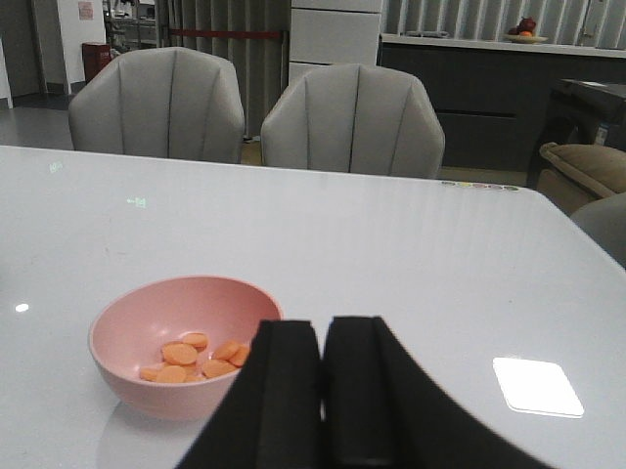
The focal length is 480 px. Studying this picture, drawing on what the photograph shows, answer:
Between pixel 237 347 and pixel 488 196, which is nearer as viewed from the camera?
pixel 237 347

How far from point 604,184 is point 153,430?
4.316ft

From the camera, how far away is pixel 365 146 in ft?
4.313

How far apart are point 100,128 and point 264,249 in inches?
37.18

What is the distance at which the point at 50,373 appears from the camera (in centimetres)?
37.4

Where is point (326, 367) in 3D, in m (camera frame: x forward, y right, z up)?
(0.100, 0.003, -0.030)

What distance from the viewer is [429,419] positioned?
0.074 meters

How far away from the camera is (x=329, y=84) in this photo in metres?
1.307

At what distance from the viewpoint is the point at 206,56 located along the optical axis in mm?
1385

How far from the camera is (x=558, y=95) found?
200.3 cm

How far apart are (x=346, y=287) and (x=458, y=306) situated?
11.6 cm

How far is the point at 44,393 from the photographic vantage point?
1.165 feet

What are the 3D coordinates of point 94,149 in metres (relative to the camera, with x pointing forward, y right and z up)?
(1.327, -0.591, 0.204)

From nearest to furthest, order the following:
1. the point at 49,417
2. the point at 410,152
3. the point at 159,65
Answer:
the point at 49,417 → the point at 410,152 → the point at 159,65

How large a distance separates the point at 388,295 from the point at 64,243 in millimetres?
384

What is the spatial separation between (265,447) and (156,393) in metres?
0.243

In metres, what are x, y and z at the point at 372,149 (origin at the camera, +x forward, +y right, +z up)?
(1.308, 0.168, 0.200)

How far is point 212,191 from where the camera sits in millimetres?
774

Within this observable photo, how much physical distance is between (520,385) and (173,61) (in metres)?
1.281

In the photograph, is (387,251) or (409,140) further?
(409,140)

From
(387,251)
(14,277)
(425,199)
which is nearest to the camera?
(14,277)

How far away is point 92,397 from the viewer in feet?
1.163

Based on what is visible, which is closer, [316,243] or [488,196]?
[316,243]
